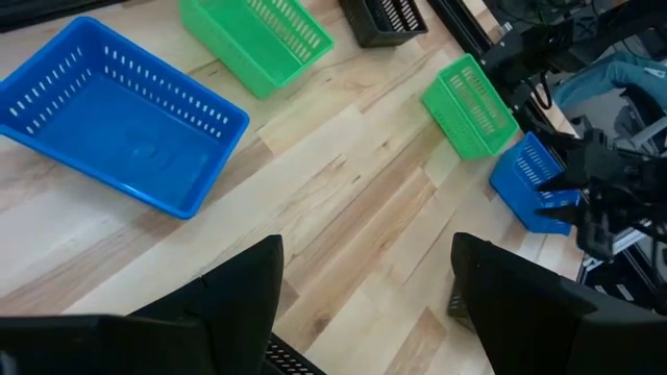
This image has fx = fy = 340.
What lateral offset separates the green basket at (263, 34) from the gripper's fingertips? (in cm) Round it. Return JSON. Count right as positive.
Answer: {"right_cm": -11}
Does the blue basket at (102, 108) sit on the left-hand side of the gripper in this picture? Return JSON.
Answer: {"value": true}
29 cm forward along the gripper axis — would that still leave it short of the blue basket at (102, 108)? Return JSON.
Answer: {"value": false}
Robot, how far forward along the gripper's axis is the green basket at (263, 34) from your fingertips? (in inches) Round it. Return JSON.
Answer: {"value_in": 15}
